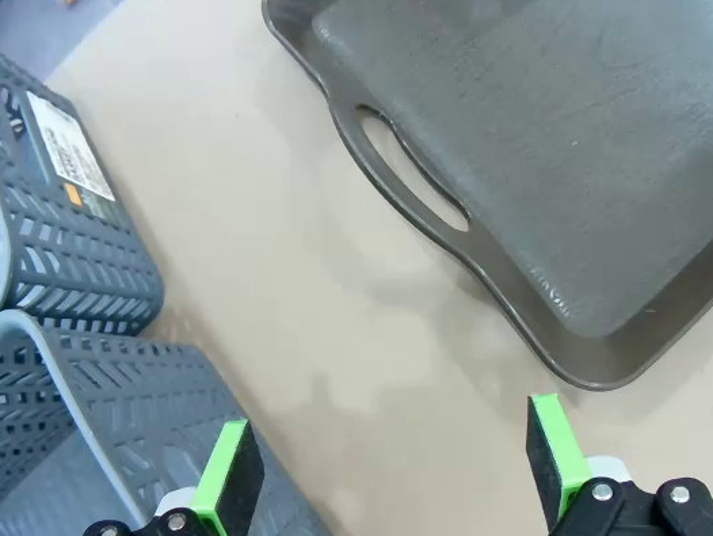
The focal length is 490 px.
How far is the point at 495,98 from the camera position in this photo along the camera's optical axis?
244 millimetres

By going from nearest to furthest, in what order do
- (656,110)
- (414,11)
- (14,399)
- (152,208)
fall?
1. (14,399)
2. (656,110)
3. (414,11)
4. (152,208)

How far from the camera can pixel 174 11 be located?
1.000ft

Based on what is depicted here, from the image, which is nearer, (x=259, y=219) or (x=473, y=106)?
(x=473, y=106)

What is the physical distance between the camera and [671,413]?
210 mm

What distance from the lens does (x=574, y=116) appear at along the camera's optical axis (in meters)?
0.234

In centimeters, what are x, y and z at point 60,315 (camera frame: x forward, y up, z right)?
(19.0, -2.0, -13.1)

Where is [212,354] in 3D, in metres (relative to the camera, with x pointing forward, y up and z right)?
(0.265, -0.048, -0.081)

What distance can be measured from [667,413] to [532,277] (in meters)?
0.104

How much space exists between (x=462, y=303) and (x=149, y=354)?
0.500 feet

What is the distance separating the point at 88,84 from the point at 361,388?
0.961 feet

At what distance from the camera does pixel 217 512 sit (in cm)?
9.8

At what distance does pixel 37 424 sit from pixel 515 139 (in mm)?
306

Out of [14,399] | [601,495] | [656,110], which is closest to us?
[601,495]

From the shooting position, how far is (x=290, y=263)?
262 mm

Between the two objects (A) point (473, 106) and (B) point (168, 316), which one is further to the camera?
(B) point (168, 316)

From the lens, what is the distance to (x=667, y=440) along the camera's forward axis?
8.20 inches

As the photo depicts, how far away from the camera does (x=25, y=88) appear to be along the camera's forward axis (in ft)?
0.804

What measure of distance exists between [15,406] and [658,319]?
1.044ft

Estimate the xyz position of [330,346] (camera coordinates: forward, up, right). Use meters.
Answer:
(0.252, -0.041, -0.014)

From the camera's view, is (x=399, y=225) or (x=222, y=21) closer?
(x=399, y=225)

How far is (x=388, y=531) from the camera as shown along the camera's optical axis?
0.766ft

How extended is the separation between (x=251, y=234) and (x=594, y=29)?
22.9 cm
